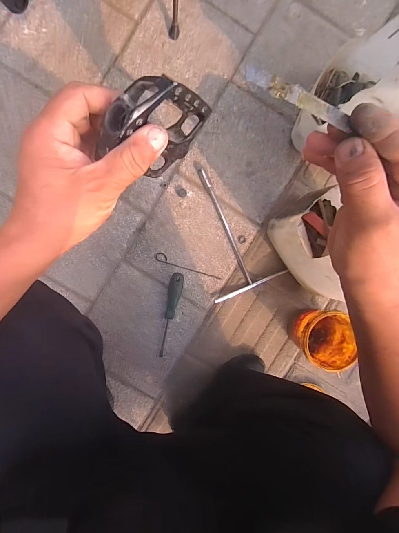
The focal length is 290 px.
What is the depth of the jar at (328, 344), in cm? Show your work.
Edge pixels: (292, 339), (355, 339)
Real size across the line of sight ≈ 14.7 cm
Size in pixels = 355 - 292 = 63 px
Distance = focal length * real size / size in pixels = 290 * 14.7 / 63 = 67.7 cm
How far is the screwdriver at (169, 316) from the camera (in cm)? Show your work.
Edge pixels: (179, 272), (158, 356)
Real size across the line of sight ≈ 21.0 cm
Size in pixels = sqrt((179 - 158)^2 + (356 - 272)^2) = 87 px
Distance = focal length * real size / size in pixels = 290 * 21.0 / 87 = 70.0 cm
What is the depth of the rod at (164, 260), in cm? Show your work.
Edge pixels: (154, 254), (218, 280)
Real size across the line of sight ≈ 17.1 cm
Size in pixels = sqrt((218 - 154)^2 + (280 - 254)^2) = 69 px
Distance = focal length * real size / size in pixels = 290 * 17.1 / 69 = 71.9 cm
